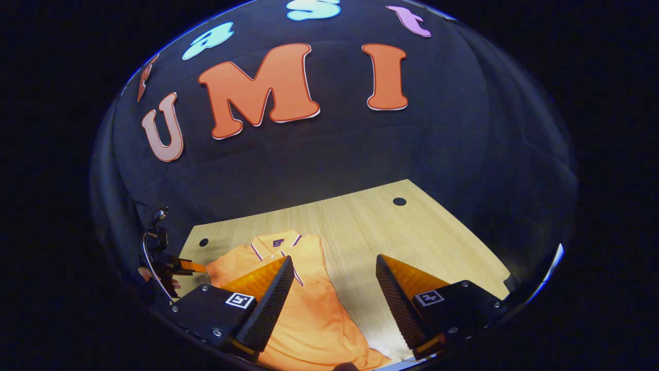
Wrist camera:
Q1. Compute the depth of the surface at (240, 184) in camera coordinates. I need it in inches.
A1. about 22.8 inches

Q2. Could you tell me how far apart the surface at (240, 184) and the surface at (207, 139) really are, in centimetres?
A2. about 24.3 centimetres

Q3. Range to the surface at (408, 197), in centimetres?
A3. about 62.0 centimetres

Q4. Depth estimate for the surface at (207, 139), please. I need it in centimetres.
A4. about 43.3 centimetres

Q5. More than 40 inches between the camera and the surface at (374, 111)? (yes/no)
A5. no

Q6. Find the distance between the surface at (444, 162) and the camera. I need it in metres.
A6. about 0.676 metres

